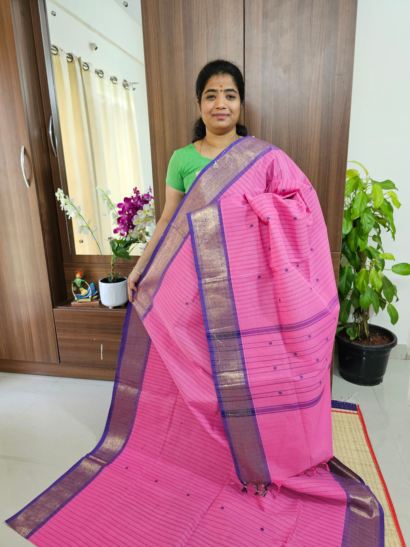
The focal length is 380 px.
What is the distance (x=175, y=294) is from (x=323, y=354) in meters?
0.51

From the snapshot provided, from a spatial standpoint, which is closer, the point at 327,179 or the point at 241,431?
the point at 241,431

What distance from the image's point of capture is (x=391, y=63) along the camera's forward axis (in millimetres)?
1950

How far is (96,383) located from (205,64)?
1.71 meters

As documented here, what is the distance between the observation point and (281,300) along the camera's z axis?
1.15m

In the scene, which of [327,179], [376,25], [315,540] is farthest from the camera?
[376,25]

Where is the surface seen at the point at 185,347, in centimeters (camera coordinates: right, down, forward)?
(-6, 24, 123)

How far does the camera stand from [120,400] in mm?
1564

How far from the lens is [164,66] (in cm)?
162

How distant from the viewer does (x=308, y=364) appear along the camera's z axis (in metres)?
1.17

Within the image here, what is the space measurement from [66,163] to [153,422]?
1.44 m

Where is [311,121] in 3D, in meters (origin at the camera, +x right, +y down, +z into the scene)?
(0.44, -0.63, 1.55)

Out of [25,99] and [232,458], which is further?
[25,99]

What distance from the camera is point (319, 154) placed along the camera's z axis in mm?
1580

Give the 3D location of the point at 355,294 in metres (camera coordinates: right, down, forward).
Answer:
(0.81, 0.11, 2.03)

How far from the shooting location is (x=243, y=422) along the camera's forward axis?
1185 millimetres

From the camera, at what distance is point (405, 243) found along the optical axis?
2178mm

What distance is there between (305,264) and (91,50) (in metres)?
1.59

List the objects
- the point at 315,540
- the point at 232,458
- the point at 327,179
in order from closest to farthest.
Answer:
the point at 315,540
the point at 232,458
the point at 327,179

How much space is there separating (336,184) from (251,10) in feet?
2.52

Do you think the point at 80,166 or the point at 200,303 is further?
the point at 80,166

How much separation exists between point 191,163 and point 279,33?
0.64 metres

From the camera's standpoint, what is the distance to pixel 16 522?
124 cm
